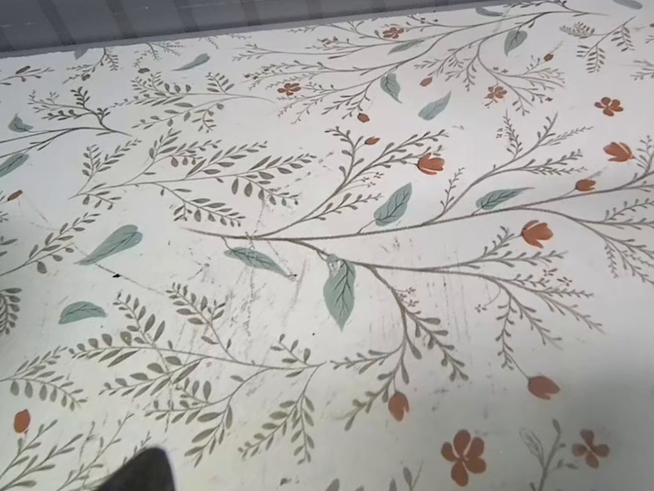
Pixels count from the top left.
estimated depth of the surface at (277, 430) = 22 centimeters.
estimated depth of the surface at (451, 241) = 25 centimeters.
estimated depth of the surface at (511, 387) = 20 centimeters.
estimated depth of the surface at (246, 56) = 41 centimeters.
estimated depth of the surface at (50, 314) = 29 centimeters.
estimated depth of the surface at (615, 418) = 19 centimeters.
